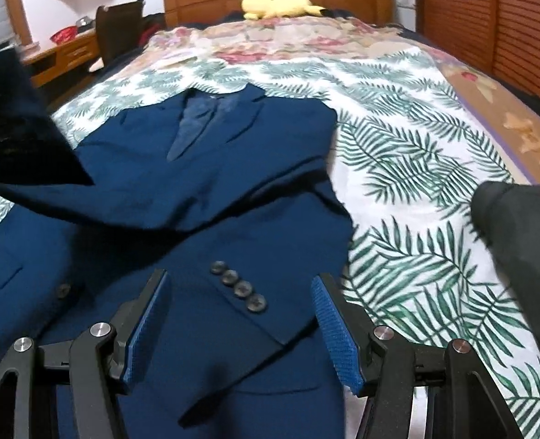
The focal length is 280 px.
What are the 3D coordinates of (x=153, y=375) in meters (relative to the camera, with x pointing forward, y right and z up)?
(0.148, -0.070, -0.100)

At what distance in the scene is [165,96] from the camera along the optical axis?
1.943ft

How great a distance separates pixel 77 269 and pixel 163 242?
94 millimetres

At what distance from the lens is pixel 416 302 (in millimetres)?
176

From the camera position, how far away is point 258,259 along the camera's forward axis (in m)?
0.22

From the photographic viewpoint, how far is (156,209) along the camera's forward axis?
0.26m

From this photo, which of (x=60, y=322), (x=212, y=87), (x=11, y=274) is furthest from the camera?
(x=212, y=87)

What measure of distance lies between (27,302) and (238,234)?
222 millimetres

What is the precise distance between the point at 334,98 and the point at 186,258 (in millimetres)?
378

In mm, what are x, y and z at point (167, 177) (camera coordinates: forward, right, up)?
(316, -121, 49)

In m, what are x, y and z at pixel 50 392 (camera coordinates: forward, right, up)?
(0.049, -0.058, -0.050)

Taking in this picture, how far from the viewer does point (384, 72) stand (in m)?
0.58

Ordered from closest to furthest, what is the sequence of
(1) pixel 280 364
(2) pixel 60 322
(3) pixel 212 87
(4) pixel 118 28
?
(1) pixel 280 364 → (2) pixel 60 322 → (3) pixel 212 87 → (4) pixel 118 28

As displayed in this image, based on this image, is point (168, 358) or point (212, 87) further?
point (212, 87)

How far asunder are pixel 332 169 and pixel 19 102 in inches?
12.11

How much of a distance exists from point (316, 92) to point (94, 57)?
67.85 inches

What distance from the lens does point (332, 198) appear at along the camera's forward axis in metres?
0.26

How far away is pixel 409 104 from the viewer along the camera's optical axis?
1.370ft

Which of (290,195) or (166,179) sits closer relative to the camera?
(290,195)

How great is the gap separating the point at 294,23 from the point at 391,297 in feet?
4.64

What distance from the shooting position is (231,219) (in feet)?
0.82

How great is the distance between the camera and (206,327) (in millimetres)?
175

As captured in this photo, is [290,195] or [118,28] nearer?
[290,195]
